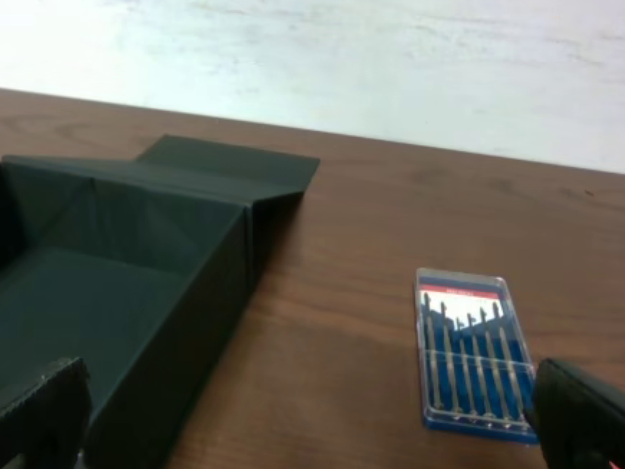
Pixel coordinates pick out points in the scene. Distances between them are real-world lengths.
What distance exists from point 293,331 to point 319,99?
0.348 meters

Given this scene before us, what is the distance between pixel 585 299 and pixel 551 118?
0.815ft

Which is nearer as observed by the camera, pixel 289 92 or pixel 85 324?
pixel 85 324

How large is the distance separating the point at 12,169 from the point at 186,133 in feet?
0.878

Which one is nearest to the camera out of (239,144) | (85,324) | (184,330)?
(184,330)

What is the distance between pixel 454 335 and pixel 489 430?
68 mm

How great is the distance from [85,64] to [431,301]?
1.851 feet

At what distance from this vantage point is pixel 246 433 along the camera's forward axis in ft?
0.865

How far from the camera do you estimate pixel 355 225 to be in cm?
44.3

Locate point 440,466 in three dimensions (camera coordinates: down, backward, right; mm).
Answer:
(127, -256, 70)

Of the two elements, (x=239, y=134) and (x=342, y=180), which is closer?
(x=342, y=180)

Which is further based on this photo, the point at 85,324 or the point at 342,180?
the point at 342,180

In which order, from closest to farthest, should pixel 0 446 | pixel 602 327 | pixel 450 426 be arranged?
pixel 0 446 → pixel 450 426 → pixel 602 327

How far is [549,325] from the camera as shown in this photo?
351 mm

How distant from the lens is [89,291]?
346 mm

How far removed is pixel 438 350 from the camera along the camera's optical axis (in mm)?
313

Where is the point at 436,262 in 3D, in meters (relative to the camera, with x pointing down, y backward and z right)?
(0.024, -0.405, 0.107)

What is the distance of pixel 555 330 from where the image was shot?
34.7 cm

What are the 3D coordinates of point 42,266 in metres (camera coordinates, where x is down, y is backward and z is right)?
(0.025, -0.364, -0.213)

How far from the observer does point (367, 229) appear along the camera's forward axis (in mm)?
439

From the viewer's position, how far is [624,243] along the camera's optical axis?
0.447 m

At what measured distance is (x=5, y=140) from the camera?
542 millimetres

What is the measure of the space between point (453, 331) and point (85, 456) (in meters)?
0.241
